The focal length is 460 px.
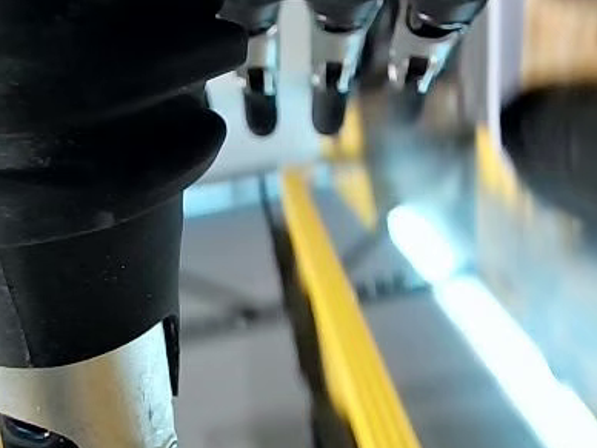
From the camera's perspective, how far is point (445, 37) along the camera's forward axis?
143 mm

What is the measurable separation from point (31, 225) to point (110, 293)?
1.8cm

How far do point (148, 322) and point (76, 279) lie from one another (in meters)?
0.016

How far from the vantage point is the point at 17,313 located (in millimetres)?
64

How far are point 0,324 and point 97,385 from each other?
18mm

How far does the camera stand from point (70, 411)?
7.5 centimetres

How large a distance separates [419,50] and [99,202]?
0.420 feet

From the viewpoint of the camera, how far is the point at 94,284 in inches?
2.61

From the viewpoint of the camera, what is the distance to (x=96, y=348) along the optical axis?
7.2 cm

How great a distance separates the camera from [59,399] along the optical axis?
0.240 feet

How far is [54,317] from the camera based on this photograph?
0.066 metres

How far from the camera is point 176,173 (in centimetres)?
6.2

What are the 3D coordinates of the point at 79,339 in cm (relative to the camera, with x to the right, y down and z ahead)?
(-3.3, 1.8, 7.0)

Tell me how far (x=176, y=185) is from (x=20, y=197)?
0.019m

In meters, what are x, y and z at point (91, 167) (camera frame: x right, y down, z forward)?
(-0.026, -0.007, 0.055)

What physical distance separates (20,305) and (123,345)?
0.057 ft

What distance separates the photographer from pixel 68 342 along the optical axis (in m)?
0.069

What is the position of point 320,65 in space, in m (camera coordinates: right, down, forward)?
(0.009, -0.062, 0.179)
